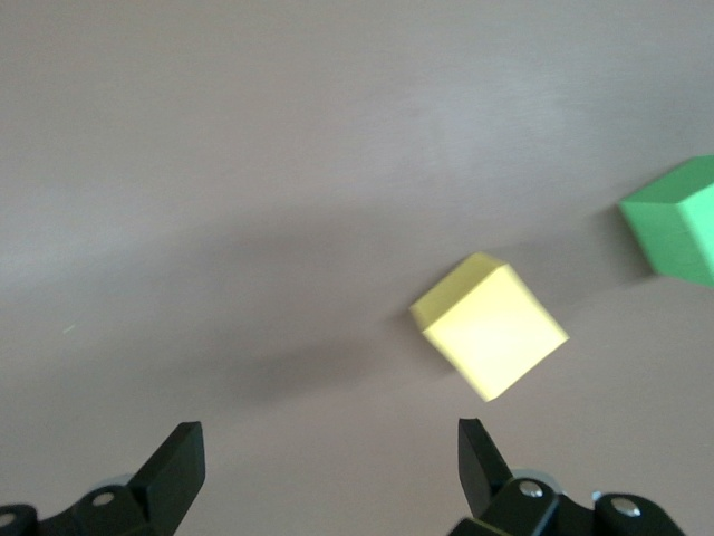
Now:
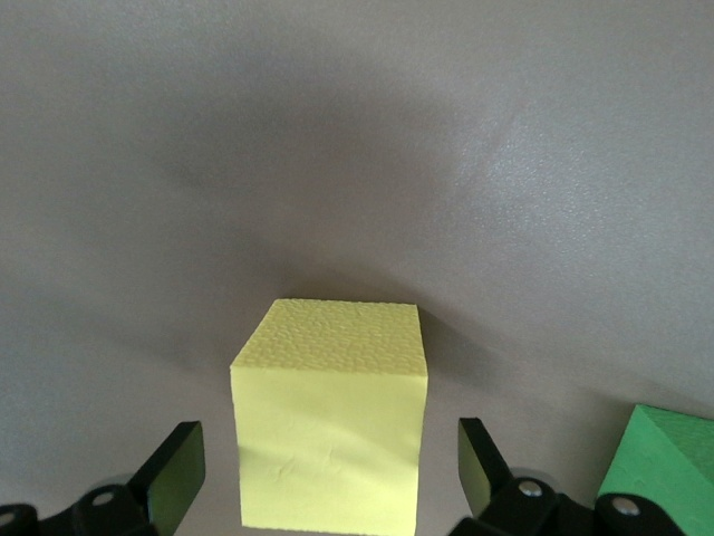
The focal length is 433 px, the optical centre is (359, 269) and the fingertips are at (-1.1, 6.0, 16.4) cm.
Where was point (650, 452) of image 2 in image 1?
[657, 220]
